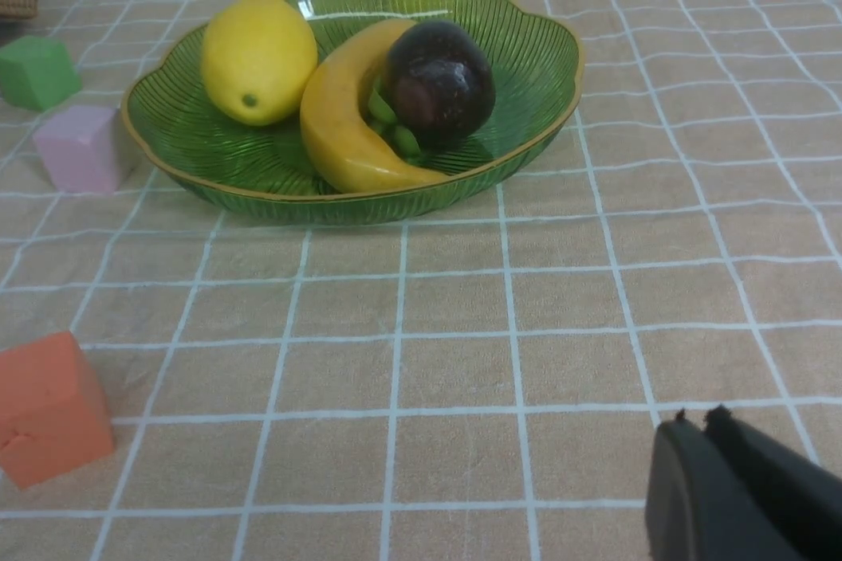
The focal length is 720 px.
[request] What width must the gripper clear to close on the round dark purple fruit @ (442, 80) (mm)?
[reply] 53 millimeters.
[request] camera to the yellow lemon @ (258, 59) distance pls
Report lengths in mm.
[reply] 384 millimeters.
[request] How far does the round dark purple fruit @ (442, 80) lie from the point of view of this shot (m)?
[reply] 0.350 meters.
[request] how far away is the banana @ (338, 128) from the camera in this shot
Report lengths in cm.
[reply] 35.5 centimeters.
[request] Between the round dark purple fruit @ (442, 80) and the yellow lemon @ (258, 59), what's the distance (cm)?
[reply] 10.4 centimeters.
